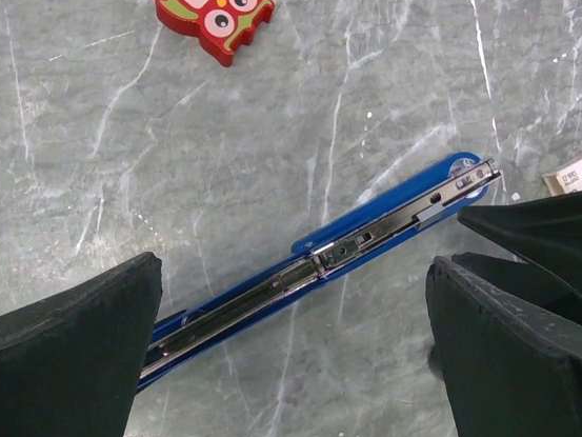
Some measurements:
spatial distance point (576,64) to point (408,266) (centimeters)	22.7
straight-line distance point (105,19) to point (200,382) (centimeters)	22.6
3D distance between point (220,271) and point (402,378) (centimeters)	13.9
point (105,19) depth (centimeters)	27.8
